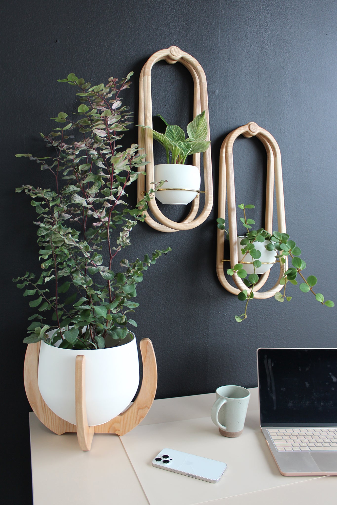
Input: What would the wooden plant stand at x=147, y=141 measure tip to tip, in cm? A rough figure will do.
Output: 44 cm
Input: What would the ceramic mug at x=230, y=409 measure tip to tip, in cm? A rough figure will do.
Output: 11 cm
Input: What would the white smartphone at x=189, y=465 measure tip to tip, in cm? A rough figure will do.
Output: 14 cm
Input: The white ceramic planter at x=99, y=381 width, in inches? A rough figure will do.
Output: 8 in
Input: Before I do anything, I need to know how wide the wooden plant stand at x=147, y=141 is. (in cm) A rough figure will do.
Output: 17 cm
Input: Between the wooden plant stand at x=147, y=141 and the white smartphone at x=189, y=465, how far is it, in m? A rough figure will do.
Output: 0.71 m
